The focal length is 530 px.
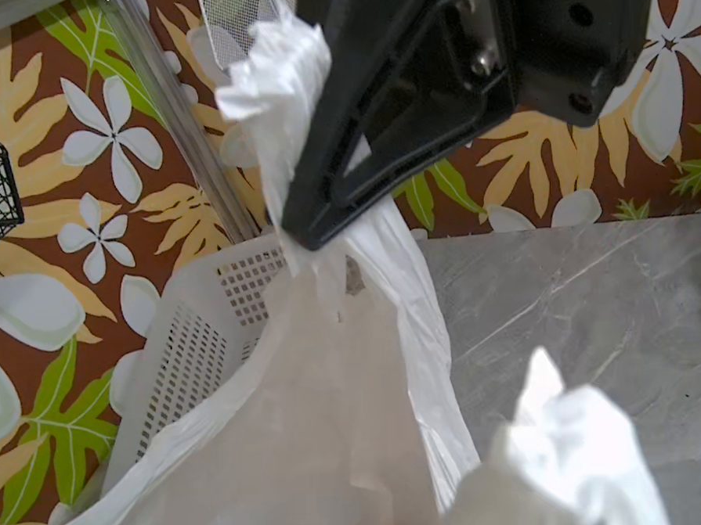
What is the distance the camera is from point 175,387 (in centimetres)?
58.9

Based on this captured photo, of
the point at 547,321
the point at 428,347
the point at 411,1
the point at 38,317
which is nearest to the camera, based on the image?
the point at 411,1

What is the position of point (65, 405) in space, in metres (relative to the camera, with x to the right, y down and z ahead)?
(-0.310, 0.156, 0.655)

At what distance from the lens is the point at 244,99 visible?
0.116 m

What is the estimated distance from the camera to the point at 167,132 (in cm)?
84.7

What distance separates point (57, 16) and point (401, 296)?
69.6 centimetres

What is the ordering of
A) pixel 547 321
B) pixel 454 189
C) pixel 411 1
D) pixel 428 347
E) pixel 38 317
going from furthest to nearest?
pixel 454 189 → pixel 38 317 → pixel 547 321 → pixel 428 347 → pixel 411 1

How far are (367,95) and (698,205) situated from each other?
2.342 ft

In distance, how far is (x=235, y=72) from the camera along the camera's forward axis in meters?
0.118

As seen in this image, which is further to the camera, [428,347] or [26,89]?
[26,89]

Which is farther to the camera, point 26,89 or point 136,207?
point 136,207

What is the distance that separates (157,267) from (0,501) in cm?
31.5

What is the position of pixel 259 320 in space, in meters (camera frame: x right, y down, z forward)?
(-0.111, 0.075, 0.724)

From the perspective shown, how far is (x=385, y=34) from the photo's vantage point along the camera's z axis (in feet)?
0.407

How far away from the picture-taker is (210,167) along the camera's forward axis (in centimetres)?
88.2

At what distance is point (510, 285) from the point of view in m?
0.629

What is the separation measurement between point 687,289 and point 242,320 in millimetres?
546

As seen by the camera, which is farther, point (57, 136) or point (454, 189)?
point (454, 189)

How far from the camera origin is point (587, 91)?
144mm

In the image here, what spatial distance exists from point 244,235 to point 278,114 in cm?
83.0

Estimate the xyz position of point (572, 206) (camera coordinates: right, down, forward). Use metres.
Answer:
(0.323, -0.076, 0.729)

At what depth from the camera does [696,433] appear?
0.399 metres
